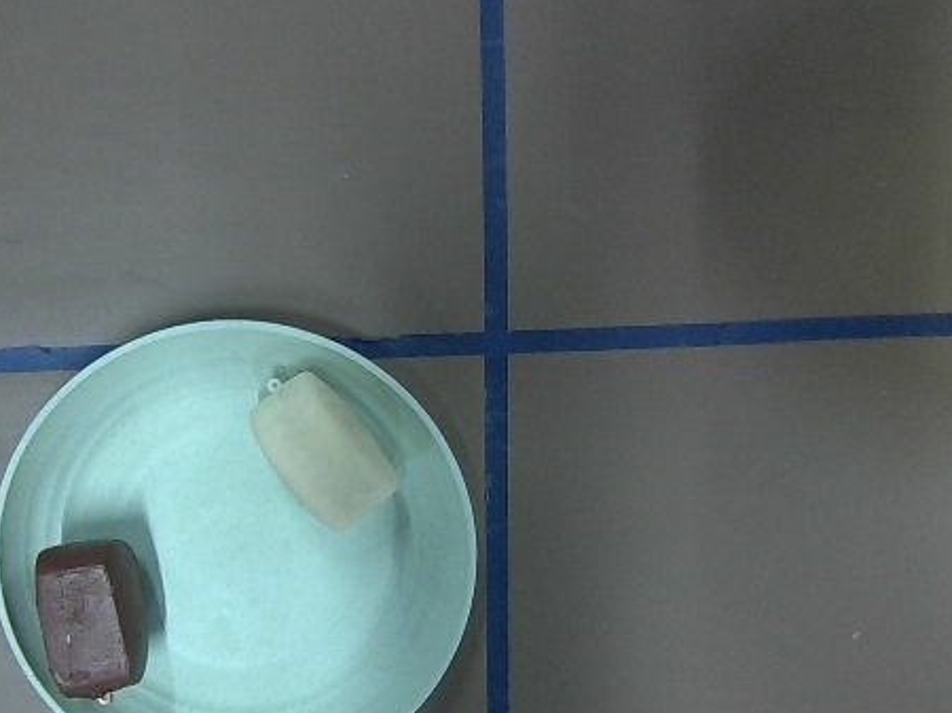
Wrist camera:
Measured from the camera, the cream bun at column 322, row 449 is 390 mm away.
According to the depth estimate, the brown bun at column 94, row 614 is 388 mm from the camera.
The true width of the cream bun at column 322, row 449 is 41 mm.
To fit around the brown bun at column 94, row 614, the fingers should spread 43 mm.
